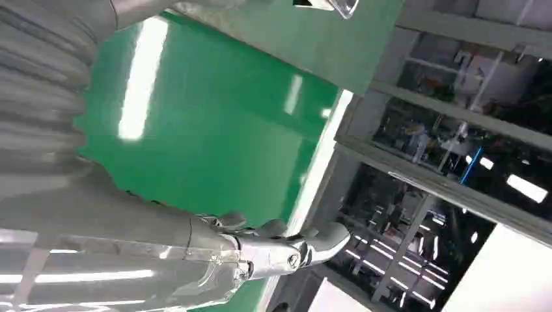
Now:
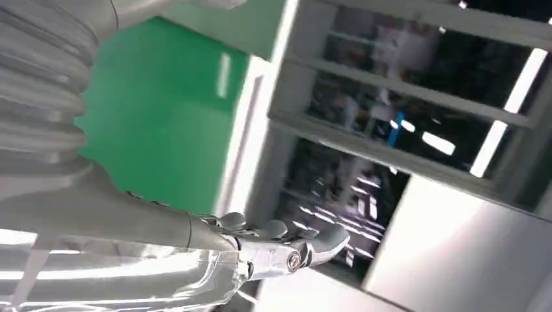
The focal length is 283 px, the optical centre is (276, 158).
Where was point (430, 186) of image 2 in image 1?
[510, 235]
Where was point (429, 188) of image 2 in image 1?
[511, 238]
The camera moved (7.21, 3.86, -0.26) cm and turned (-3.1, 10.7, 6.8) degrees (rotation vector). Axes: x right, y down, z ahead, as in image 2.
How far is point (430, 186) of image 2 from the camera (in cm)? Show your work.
Same point in image 1: (510, 235)
Lens distortion: small
With the camera's turn undone = (510, 235) rotated by (3.1, -10.7, -6.8) degrees = (436, 189)
Disparity in x = 436 - 430 = 6 px, too small to triangulate
Depth by eye ≈ 249.5 cm
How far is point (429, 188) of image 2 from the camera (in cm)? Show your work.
Same point in image 1: (511, 238)
Lens distortion: small
With the camera's turn undone = (511, 238) rotated by (3.1, -10.7, -6.8) degrees = (437, 191)
Disparity in x = 437 - 429 = 8 px, too small to triangulate
Depth by eye ≈ 249.7 cm
